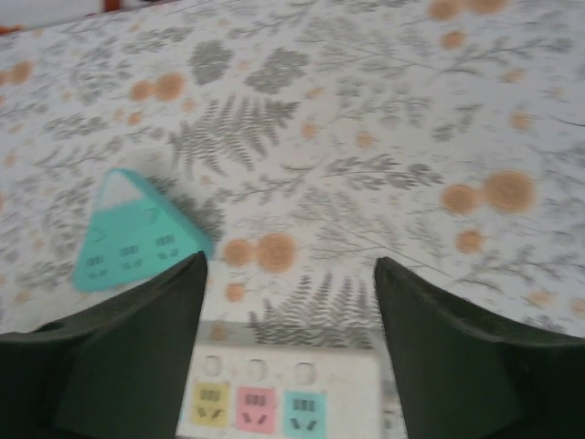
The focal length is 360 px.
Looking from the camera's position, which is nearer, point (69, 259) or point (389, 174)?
point (389, 174)

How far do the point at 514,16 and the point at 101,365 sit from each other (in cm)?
43.4

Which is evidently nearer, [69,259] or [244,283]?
[244,283]

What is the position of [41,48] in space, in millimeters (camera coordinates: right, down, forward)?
(-370, -249, 521)

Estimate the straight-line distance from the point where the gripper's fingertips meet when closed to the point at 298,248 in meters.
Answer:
0.201

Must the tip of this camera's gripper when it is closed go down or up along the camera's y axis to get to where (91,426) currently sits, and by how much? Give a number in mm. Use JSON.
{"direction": "down", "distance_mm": 23}

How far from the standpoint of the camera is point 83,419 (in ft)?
0.225

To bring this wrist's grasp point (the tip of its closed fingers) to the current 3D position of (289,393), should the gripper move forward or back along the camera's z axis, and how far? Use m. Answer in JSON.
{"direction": "forward", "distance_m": 0.143}

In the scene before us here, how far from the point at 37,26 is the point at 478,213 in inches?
26.07

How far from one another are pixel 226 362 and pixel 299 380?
0.219ft

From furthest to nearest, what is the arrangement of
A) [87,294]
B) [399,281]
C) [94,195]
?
[94,195] > [87,294] > [399,281]

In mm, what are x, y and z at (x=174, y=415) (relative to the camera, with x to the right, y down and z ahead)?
(-38, 62, 112)

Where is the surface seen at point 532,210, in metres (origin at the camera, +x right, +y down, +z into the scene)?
(0.202, -0.006, 0.303)

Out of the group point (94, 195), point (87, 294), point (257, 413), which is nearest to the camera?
point (257, 413)

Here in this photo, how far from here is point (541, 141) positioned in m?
0.313

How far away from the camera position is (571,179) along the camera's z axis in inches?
11.81

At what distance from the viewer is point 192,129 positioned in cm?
41.6

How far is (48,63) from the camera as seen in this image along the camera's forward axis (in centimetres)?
51.0

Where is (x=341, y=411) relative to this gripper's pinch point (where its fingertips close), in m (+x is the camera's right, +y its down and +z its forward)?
(0.038, 0.131, 0.129)

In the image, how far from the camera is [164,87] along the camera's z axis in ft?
1.450

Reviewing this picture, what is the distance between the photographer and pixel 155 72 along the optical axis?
45.1cm

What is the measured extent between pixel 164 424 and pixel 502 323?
9.6 cm

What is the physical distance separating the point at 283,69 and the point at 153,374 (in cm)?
37.1

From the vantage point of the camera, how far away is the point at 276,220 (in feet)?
1.189

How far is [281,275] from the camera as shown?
0.348 metres

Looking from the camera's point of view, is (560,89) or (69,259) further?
(69,259)

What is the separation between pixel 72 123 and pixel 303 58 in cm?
31.5
